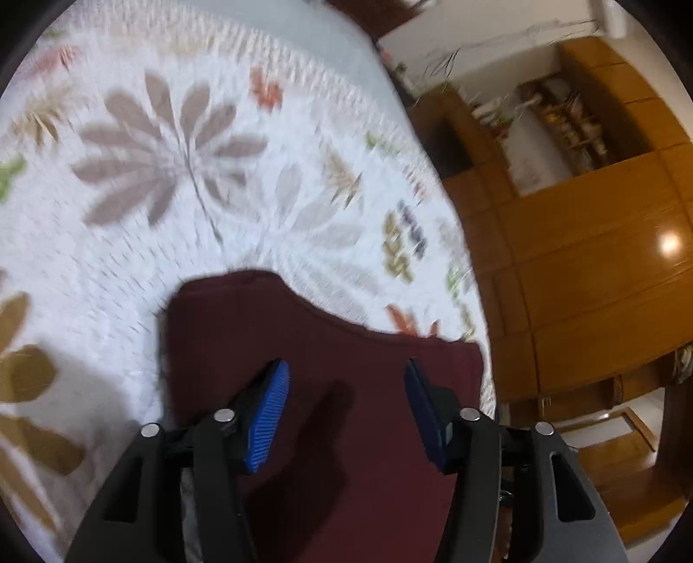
Can you tell how much farther the camera is from the spot at pixel <318, 205> than from the spot at pixel <348, 478>, in cm? A rough figure will do. Just the number. 8
Camera distance of the spot at pixel <417, 184>, in cm? A rough figure will do. Just the number. 43
Please tell me the depth of the spot at pixel <522, 443> as seen from the camera. Give it in cm. A rough figure will do. Just the number. 6
depth of the spot at pixel <511, 118>
Give it in cm. A rough figure will do. Just the number. 161
